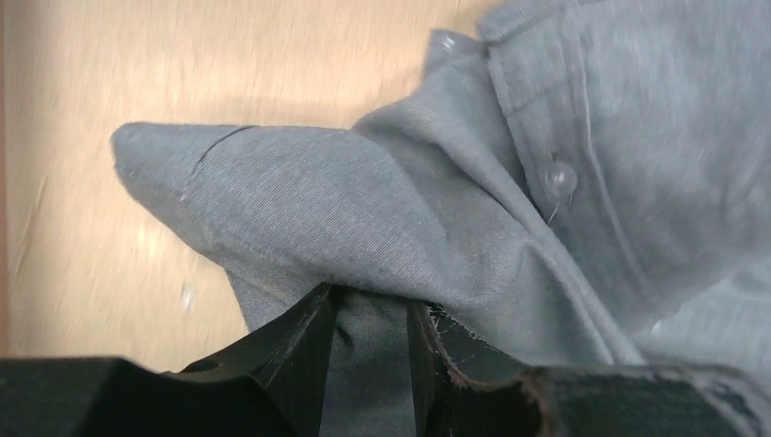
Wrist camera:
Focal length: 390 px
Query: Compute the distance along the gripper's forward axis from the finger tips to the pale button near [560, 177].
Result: Close to 0.028 metres.
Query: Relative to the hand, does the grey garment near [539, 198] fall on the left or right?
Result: Right for the grey garment near [539, 198].
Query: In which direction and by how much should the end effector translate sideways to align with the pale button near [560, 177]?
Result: Probably 0.071 metres right.
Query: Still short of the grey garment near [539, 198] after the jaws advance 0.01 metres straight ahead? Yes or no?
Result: Yes.
